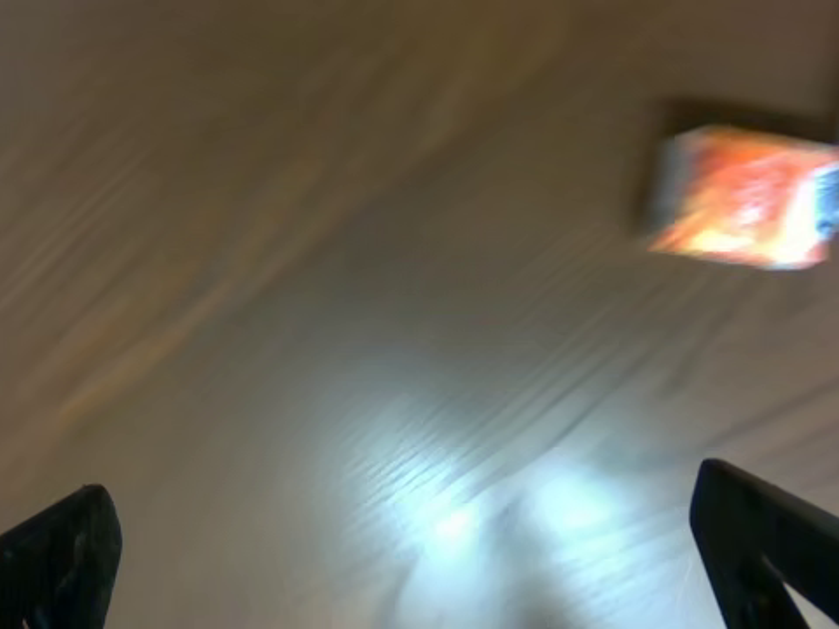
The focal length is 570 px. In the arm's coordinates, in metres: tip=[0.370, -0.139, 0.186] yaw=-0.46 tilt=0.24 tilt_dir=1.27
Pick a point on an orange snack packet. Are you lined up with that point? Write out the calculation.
Orange snack packet: at (750, 194)
Spot straight below the gripper: (407, 306)
Offset right in the picture ≈ 0.156 m
Offset up in the picture ≈ 0.057 m
Picture right, in the arm's axes = (cos(yaw), sin(yaw)) = (cos(-0.46), sin(-0.46)) = (0.896, -0.444)
Picture up, in the arm's axes = (-sin(yaw), cos(yaw)) = (0.444, 0.896)
Move = offset right × picture right + offset up × picture up = 0.156 × (0.896, -0.444) + 0.057 × (0.444, 0.896) = (0.165, -0.018) m
Target = tip + move = (0.370, -0.139) + (0.165, -0.018) = (0.535, -0.157) m
Distance to move = √(0.165² + (-0.018)²) = 0.166 m
Lined up (within 0.02 m)? 0.166 ≥ 0.02, so no
